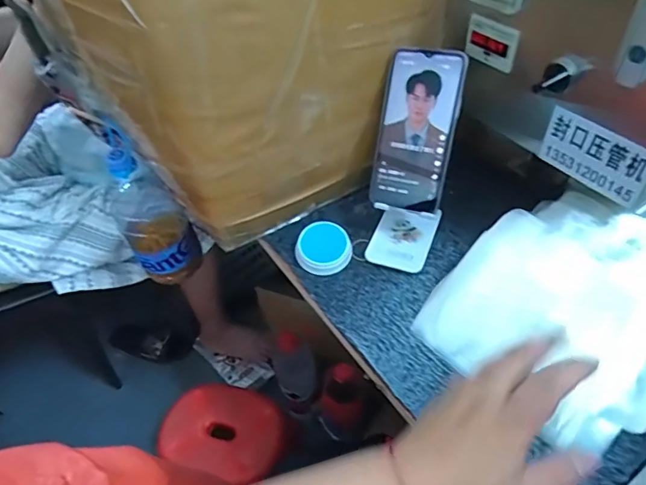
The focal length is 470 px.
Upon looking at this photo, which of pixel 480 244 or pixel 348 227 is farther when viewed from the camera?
pixel 348 227

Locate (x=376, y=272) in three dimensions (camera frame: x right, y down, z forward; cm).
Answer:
(5.9, 3.3, 52.2)

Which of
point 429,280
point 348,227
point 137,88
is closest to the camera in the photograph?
point 137,88

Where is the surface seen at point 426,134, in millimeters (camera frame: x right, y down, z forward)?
(107, -112, 484)

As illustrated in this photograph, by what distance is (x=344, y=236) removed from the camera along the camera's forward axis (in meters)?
0.53

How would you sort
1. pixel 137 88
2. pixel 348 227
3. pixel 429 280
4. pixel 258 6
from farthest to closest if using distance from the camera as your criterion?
pixel 348 227
pixel 429 280
pixel 137 88
pixel 258 6

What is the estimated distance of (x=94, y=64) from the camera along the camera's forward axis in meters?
0.49

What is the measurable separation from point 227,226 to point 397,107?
227mm

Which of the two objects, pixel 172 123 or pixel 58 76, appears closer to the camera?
pixel 172 123

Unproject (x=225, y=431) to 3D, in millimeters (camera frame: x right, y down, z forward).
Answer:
(-195, 377, 935)

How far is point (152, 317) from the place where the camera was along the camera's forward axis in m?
1.16

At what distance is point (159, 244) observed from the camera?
0.71 metres

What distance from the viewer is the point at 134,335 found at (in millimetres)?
1160

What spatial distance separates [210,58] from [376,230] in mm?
258

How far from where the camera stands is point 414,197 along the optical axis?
0.50 m

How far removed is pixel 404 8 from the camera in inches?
18.15

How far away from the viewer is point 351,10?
1.430ft

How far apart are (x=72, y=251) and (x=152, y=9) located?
1.991 ft

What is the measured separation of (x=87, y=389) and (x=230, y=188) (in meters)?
0.90

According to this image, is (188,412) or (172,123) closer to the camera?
(172,123)

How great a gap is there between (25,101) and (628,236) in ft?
2.63

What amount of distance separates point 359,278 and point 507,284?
0.501 ft

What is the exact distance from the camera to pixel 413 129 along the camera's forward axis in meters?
0.49
